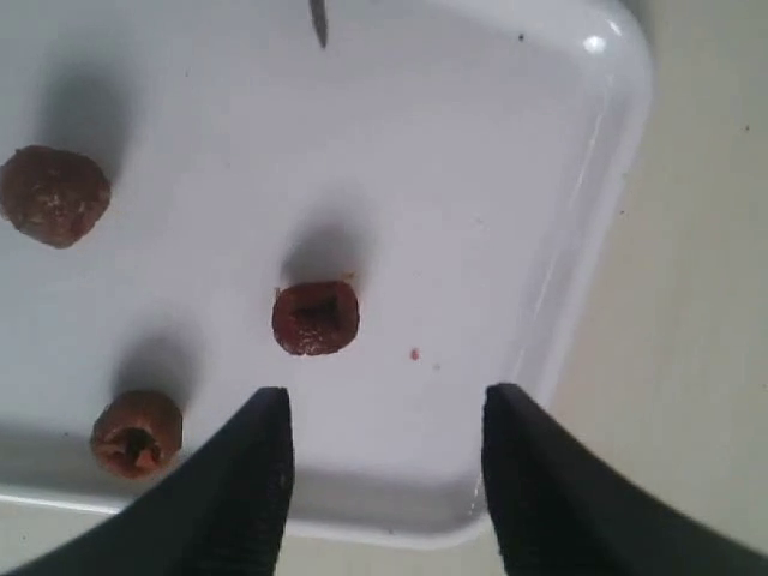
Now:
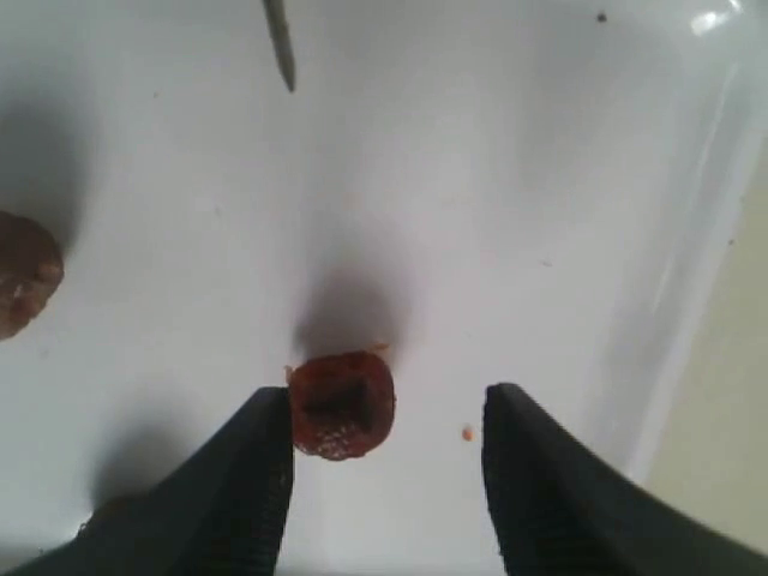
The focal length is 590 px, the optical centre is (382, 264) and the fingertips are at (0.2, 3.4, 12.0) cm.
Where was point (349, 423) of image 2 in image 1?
[324, 323]
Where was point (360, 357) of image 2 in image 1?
[333, 283]
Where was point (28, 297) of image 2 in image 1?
[87, 214]
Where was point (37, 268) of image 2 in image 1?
[97, 192]
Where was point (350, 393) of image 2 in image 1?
[325, 304]
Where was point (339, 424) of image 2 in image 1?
[316, 324]
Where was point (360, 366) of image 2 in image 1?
[333, 286]
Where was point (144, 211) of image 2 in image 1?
[175, 158]
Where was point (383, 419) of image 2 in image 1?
[350, 325]
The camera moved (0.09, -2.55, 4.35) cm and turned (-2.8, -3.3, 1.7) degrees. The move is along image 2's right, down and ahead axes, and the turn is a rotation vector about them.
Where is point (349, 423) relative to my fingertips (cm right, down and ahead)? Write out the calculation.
In image 1: (324, 323)
Lens distortion: small
With the camera's turn undone = (324, 323) rotated by (2.8, 3.3, -1.7) degrees = (360, 295)
Disparity in y = 295 - 423 = -128 px
Pixels from centre = 295 - 264 = 31 px
Depth = (focal length * move down - pixels from centre * move ahead) / disparity = (590 * (-2.55) - 31 * 4.35) / (-128) = (-1504.5 - 134.85) / (-128) = -1639.35 / (-128) = 12.8 cm
Right of the camera = (x - centre x) * depth / focal length = (349 - 382) * 12.8 / 590 = -0.7 cm
Down from the camera = (y - centre y) * depth / focal length = (423 - 264) * 12.8 / 590 = 3.4 cm
From the fingertips = (right, down, depth) - fingertips = (-0.7, 3.4, 12.8) - (0.2, 3.4, 12.0) = (-0.9, 0.0, 0.8) cm
Would closing now pinch that exact spot? maybe
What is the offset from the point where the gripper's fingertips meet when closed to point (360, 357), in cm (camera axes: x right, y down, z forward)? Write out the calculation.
In image 1: (333, 283)
Lens distortion: small
With the camera's turn undone = (333, 283) rotated by (2.8, 3.3, -1.7) degrees = (367, 255)
Disparity in y = 255 - 357 = -102 px
Pixels from centre = 255 - 264 = -9 px
Depth = (focal length * move down - pixels from centre * move ahead) / disparity = (590 * (-2.55) - (-9) * 4.35) / (-102) = (-1504.5 - (-39.15)) / (-102) = -1465.35 / (-102) = 14.4 cm
Right of the camera = (x - centre x) * depth / focal length = (360 - 382) * 14.4 / 590 = -0.5 cm
Down from the camera = (y - centre y) * depth / focal length = (357 - 264) * 14.4 / 590 = 2.3 cm
From the fingertips = (right, down, depth) - fingertips = (-0.5, 2.3, 14.4) - (0.2, 3.4, 12.0) = (-0.7, -1.1, 2.4) cm
Would closing now pinch that exact spot? no
